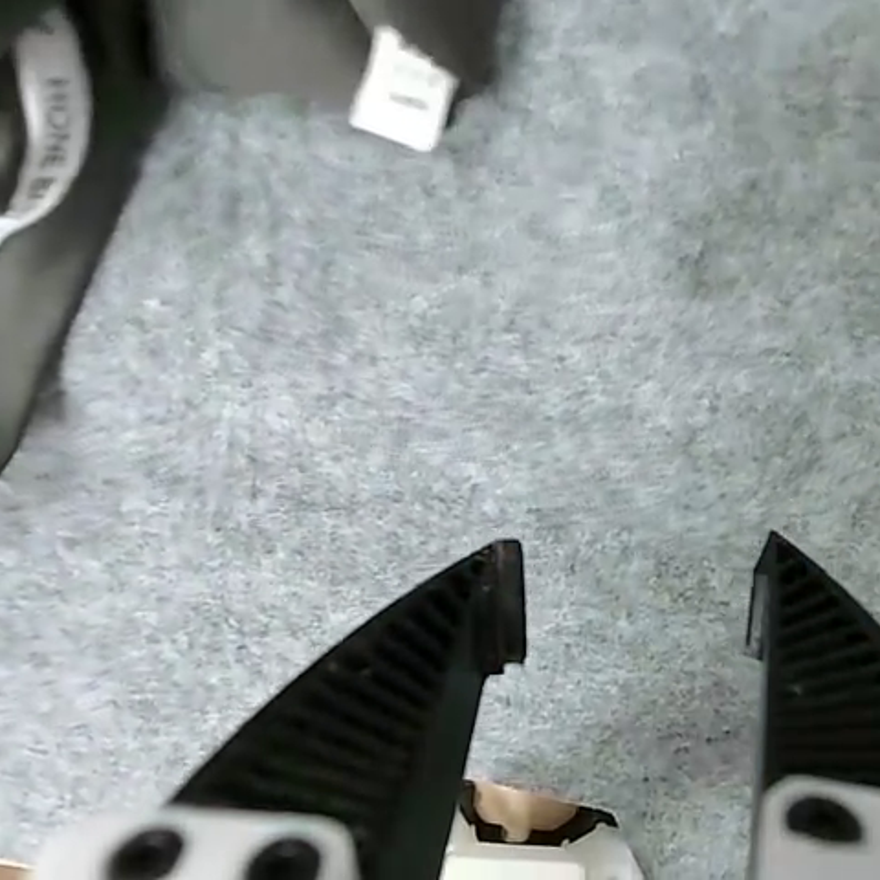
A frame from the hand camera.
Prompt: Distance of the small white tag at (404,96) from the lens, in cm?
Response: Around 12.8 cm.

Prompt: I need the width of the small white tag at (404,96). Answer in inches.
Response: Around 0.5 in.

